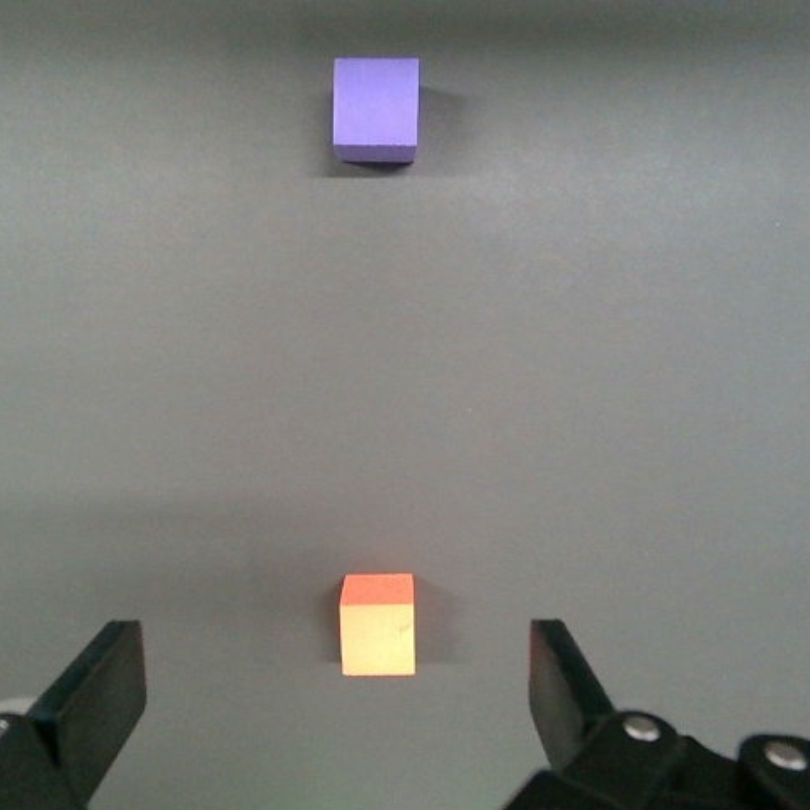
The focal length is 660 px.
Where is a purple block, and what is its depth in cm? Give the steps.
Location: (375, 92)
Edges: (334, 110), (417, 110)
Size in pixels = 417 - 334 = 83 px
Actual size ≈ 6.1 cm
Distance = focal length * actual size / size in pixels = 660 * 6.1 / 83 = 48.5 cm
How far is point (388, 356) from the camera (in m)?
0.56
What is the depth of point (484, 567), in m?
0.58
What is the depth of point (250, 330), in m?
0.56
